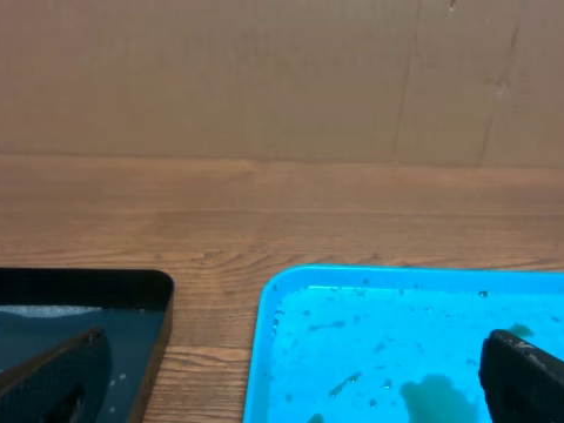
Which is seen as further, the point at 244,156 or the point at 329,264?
the point at 244,156

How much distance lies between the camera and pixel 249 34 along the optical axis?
1.733ft

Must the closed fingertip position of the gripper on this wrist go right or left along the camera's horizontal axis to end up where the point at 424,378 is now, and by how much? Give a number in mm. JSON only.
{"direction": "right", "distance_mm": 99}

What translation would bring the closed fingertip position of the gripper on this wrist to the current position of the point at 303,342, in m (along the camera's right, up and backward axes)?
(0.015, -0.068, -0.200)

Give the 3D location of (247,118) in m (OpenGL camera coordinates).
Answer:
(-0.053, 0.143, -0.587)

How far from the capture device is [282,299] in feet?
1.099

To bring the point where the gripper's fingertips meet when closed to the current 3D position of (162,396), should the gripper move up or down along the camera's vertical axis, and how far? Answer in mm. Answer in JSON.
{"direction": "down", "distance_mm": 92}

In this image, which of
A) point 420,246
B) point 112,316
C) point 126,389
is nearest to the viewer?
point 126,389

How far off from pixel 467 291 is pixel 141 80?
51.1 centimetres

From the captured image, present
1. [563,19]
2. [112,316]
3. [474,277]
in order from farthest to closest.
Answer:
[563,19] > [474,277] > [112,316]

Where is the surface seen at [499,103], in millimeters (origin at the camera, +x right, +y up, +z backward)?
(329, 162, -561)

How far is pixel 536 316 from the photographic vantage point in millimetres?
318

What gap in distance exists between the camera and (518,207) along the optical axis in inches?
19.27

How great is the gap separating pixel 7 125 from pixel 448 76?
0.677 metres

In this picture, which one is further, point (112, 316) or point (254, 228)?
point (254, 228)

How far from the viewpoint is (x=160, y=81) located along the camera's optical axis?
56.5 centimetres

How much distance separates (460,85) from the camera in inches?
21.65

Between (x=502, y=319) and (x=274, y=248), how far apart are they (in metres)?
0.222

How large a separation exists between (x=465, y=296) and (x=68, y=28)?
600 mm

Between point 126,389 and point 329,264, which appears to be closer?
point 126,389

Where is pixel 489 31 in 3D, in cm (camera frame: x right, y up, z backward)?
(28.6, 24.9, -51.3)

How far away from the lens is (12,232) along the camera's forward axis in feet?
1.411

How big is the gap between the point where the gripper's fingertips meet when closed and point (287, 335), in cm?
21.5

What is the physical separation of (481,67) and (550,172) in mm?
210

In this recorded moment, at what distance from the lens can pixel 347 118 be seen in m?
0.581

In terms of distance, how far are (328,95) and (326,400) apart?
43.4 cm

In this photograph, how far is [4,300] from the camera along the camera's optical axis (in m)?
0.317
